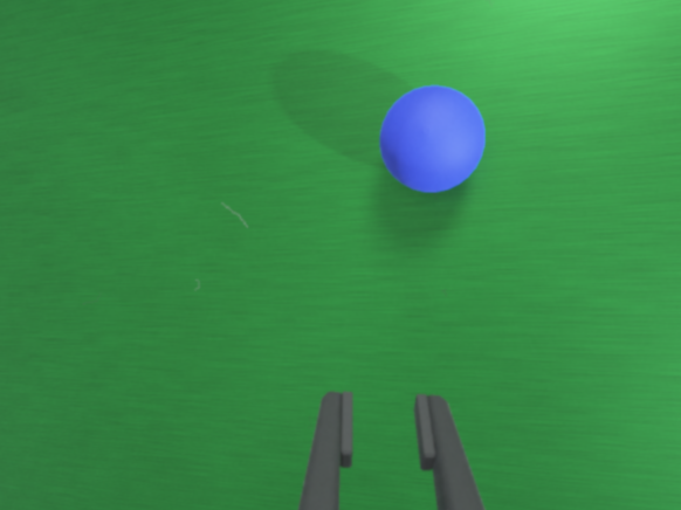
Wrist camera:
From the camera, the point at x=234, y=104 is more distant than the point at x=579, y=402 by 1.3 inches.
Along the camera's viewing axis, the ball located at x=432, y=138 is 7.3 inches out.
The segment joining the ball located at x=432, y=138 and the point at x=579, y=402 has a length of 5.3 inches.
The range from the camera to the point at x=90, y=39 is 10.6 inches.
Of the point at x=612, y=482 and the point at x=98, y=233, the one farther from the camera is the point at x=98, y=233.
